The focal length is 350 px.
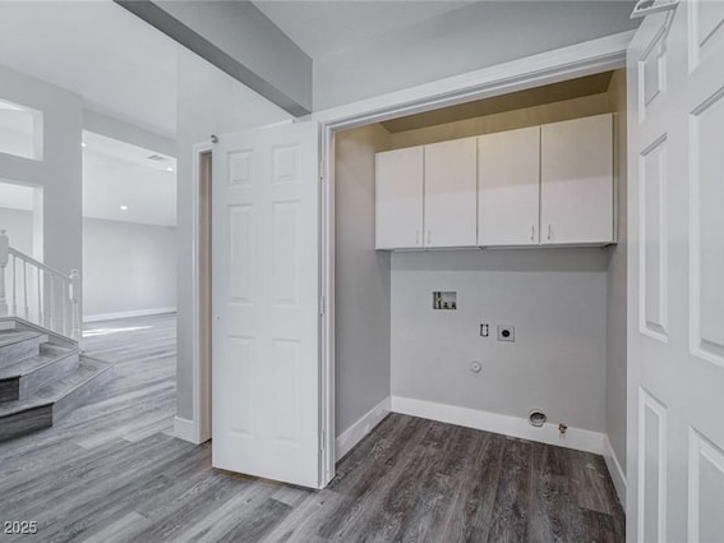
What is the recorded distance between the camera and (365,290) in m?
2.78

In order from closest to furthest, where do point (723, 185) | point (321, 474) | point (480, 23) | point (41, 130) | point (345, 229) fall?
1. point (723, 185)
2. point (480, 23)
3. point (321, 474)
4. point (345, 229)
5. point (41, 130)

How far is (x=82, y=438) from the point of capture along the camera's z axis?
276 cm

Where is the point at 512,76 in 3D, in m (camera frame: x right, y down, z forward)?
(0.70, -0.91, 1.60)

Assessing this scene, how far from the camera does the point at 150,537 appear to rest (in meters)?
1.71

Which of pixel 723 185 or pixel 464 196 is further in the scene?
pixel 464 196

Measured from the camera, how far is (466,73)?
172 cm

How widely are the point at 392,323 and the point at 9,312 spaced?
169 inches

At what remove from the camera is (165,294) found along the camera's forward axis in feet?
35.6

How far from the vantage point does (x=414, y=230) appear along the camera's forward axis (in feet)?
9.08

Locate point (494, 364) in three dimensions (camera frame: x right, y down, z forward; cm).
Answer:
(106, 74, 275)

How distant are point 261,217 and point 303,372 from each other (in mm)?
960

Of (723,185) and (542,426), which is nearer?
(723,185)

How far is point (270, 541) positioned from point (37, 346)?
3.66 meters

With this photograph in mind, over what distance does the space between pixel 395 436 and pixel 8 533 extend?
7.21ft

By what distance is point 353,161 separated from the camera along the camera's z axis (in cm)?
260

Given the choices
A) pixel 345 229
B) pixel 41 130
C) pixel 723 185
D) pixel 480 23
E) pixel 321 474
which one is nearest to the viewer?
pixel 723 185

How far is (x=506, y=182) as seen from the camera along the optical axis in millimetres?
2427

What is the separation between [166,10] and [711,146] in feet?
5.88

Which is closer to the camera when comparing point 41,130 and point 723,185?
point 723,185

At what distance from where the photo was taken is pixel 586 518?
177 cm

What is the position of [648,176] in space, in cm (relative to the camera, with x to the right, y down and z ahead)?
(90, -30, 107)

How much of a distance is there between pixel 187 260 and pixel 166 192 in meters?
6.94
